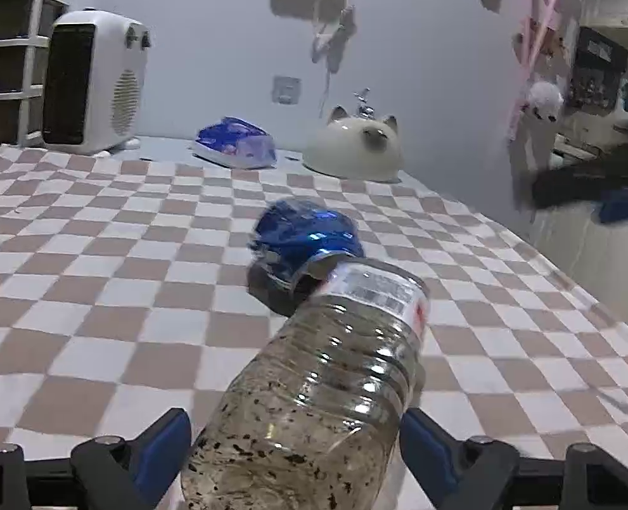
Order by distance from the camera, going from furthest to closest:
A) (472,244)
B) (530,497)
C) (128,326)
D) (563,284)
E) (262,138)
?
(262,138) → (472,244) → (563,284) → (128,326) → (530,497)

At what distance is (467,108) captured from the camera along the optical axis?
993mm

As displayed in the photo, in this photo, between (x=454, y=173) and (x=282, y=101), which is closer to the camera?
(x=282, y=101)

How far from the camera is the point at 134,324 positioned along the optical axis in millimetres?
266

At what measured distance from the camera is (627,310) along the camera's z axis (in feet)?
6.145

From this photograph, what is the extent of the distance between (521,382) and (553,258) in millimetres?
2530

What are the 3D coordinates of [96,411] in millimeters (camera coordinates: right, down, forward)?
(-99, 70, 191)

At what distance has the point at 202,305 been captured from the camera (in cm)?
30.3

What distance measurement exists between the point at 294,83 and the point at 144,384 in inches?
32.36

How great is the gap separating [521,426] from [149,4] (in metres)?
0.943

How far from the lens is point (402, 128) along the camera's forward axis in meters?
0.993

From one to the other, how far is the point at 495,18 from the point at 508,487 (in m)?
1.088

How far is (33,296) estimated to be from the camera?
27.0 centimetres

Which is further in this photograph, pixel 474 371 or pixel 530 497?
pixel 474 371

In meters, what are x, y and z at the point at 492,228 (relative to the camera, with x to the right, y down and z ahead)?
(0.246, -0.041, 0.624)

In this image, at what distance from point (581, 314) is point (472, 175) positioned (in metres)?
0.694

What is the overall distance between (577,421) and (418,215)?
0.426 metres

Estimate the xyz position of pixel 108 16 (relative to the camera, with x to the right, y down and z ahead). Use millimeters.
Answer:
(-287, -351, 572)

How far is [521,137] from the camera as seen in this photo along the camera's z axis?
1.035 metres

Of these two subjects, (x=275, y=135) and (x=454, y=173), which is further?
(x=454, y=173)

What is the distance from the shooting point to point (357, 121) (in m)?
0.783

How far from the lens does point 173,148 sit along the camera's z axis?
81.2cm

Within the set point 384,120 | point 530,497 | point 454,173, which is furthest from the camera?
point 454,173
